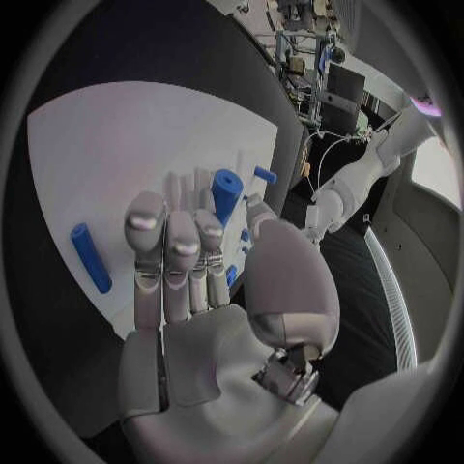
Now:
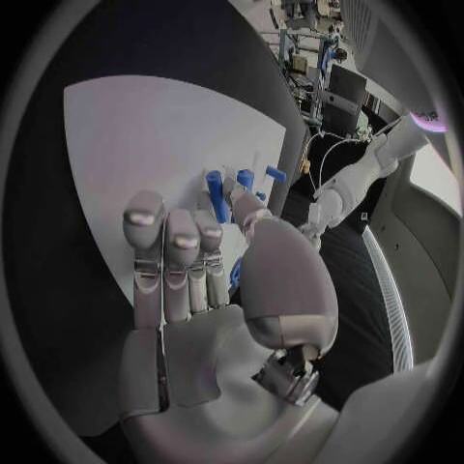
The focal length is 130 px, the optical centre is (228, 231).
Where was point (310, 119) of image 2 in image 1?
[309, 120]
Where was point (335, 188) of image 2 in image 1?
[335, 189]
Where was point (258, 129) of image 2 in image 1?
[241, 126]
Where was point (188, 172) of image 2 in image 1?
[152, 178]
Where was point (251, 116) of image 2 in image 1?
[231, 112]
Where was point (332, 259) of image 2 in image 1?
[333, 263]
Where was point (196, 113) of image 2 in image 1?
[158, 114]
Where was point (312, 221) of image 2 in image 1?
[310, 226]
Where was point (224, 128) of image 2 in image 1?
[195, 126]
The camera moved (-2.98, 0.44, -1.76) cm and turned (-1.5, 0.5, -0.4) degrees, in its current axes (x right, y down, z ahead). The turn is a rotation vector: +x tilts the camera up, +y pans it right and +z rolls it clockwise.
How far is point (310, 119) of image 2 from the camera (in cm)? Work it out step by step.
In image 1: (309, 120)
Lens distortion: too large to triangulate
Estimated depth ~ 81.3 cm
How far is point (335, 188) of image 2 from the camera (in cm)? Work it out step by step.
In image 1: (335, 189)
Lens distortion: too large to triangulate
Estimated depth ~ 34.5 cm
